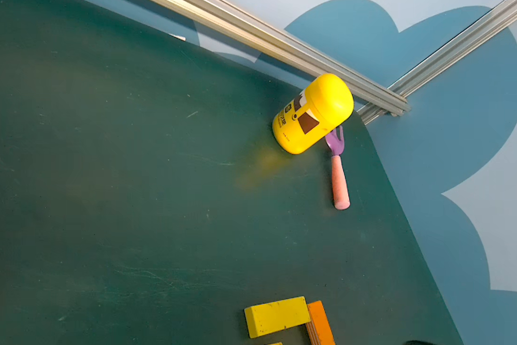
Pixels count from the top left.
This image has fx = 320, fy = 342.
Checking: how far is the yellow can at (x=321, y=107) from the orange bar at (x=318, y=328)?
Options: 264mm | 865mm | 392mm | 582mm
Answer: 264mm
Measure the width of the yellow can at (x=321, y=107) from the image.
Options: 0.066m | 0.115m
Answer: 0.066m
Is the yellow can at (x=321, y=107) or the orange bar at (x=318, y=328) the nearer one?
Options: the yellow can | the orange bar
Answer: the orange bar
